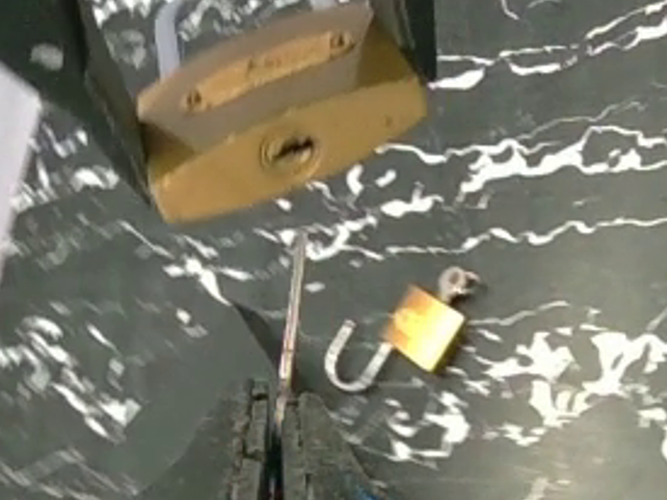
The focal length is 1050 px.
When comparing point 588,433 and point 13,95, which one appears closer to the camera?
point 588,433

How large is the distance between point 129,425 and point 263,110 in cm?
40.9

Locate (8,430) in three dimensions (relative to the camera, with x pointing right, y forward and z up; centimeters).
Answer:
(-21.4, 67.8, -11.9)

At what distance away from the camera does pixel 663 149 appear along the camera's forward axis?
477 mm

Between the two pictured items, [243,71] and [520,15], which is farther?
[520,15]

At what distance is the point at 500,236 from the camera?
0.51m

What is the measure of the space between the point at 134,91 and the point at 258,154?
1.766ft

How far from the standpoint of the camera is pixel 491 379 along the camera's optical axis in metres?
0.49

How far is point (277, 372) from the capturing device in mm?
532

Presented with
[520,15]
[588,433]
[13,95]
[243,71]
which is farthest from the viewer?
[13,95]

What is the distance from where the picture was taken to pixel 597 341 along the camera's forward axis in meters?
0.46

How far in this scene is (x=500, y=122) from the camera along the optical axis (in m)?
0.53

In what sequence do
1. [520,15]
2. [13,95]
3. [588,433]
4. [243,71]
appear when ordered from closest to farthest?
[243,71]
[588,433]
[520,15]
[13,95]

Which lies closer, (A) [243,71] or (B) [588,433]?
(A) [243,71]

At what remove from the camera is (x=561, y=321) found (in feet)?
1.56

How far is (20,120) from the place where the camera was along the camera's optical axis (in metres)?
0.78

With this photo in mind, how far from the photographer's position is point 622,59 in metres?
0.50

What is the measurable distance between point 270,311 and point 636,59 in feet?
0.76

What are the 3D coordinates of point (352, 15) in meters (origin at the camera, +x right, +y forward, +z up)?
(0.004, 0.225, 0.049)

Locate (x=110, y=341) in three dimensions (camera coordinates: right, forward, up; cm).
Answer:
(-13.9, 64.9, -5.7)

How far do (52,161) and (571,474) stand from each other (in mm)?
455

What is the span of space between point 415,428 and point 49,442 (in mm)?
266

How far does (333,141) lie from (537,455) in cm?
29.5
